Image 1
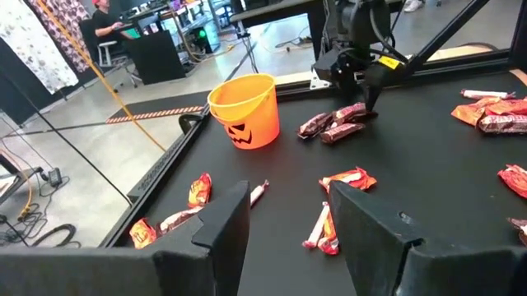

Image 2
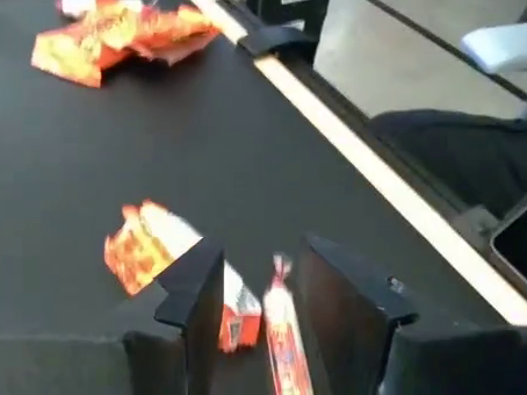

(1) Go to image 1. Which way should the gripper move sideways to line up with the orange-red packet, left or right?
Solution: right
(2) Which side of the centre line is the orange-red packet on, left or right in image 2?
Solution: left
